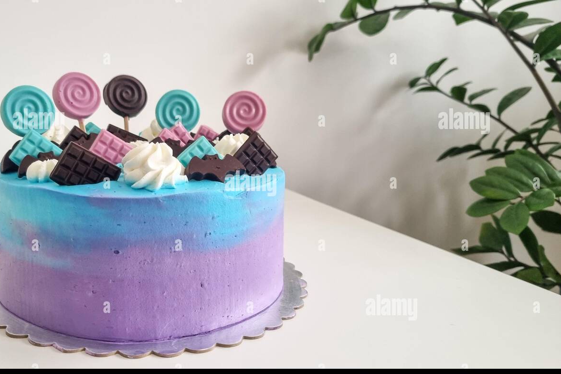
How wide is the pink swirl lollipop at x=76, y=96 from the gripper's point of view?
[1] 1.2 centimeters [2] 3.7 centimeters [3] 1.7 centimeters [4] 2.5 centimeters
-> 2
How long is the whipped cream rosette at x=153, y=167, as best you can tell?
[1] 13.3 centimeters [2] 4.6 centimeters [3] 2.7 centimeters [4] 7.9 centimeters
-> 2
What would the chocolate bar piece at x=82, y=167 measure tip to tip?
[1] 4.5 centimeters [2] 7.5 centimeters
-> 1
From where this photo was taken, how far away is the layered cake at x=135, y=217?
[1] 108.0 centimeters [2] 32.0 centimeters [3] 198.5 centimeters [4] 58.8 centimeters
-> 4
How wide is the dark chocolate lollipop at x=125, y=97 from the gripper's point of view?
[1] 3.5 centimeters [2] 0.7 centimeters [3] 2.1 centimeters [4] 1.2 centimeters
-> 1
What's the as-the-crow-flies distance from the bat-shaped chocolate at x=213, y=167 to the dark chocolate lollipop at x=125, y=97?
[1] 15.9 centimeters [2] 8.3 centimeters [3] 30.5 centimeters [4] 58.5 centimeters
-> 1
